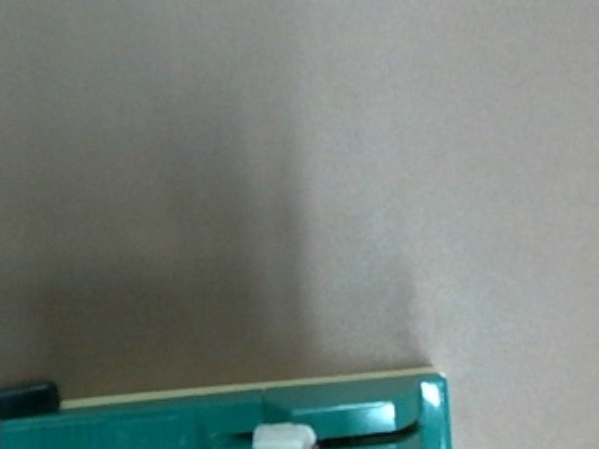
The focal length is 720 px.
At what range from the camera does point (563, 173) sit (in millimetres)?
226

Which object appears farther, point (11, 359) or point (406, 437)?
point (11, 359)

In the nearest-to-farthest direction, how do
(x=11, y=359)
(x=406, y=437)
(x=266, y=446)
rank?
1. (x=266, y=446)
2. (x=406, y=437)
3. (x=11, y=359)

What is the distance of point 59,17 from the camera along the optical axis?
0.744ft

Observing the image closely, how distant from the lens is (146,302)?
0.220 meters

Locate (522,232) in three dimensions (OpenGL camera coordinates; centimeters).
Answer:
(7.2, -0.3, -22.5)

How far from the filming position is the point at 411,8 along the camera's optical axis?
0.754 feet

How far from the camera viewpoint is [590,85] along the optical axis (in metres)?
0.229

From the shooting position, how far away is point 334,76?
0.746 ft

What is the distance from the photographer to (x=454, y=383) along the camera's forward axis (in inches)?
8.67

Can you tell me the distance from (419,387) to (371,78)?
0.322 ft

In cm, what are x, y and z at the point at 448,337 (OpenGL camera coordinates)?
(4.7, -3.6, -22.1)

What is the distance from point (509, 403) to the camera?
0.722 ft

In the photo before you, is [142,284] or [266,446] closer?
[266,446]

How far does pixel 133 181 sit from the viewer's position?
0.223 m

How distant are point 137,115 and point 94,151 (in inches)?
0.65

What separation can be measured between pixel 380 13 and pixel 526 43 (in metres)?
0.048

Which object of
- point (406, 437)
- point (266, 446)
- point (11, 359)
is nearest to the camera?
point (266, 446)

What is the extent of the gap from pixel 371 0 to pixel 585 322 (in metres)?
0.124

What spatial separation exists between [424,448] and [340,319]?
5.0 cm

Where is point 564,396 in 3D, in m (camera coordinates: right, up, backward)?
(0.086, -0.056, -0.220)

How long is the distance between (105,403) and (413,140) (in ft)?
0.401

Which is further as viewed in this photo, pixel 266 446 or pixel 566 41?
pixel 566 41
